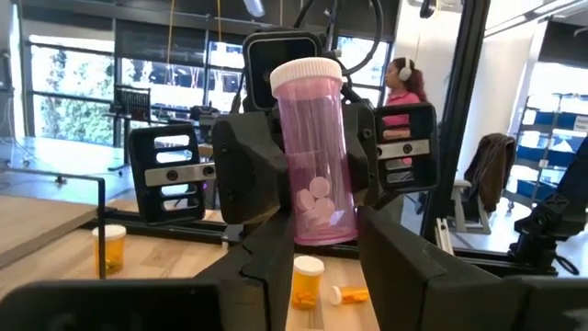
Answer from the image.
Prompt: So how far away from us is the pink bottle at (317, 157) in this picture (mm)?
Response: 100 millimeters

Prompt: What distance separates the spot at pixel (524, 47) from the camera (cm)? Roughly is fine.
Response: 356 centimeters

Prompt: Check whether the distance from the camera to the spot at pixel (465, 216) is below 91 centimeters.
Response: no

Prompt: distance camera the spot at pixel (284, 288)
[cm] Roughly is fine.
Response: 8 centimeters

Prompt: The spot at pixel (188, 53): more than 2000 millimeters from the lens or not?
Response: yes

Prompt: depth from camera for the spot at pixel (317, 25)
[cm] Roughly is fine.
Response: 352 centimeters

